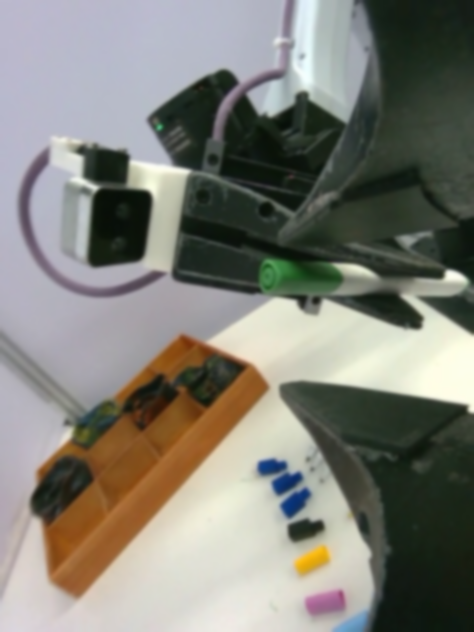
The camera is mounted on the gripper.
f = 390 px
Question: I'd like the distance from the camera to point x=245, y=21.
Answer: 0.64 m.

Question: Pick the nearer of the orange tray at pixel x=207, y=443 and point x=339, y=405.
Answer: Point x=339, y=405.

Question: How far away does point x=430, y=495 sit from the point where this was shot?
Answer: Point x=430, y=495 sits about 0.06 m away.

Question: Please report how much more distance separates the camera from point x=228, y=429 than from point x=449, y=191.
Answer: 0.45 m more distance.

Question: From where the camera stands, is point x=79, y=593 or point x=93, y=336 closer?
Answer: Point x=79, y=593 is the nearer one.

